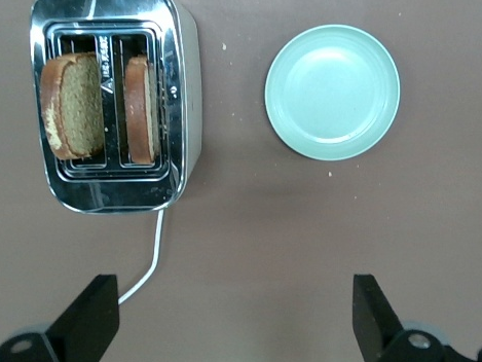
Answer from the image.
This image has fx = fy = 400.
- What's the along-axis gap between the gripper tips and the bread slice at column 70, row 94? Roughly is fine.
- About 9 in.
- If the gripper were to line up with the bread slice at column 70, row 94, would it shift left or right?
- Left.
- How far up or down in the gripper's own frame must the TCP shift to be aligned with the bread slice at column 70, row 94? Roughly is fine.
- Up 3 in.
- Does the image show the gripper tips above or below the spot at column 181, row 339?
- Above.
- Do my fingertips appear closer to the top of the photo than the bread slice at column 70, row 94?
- No.
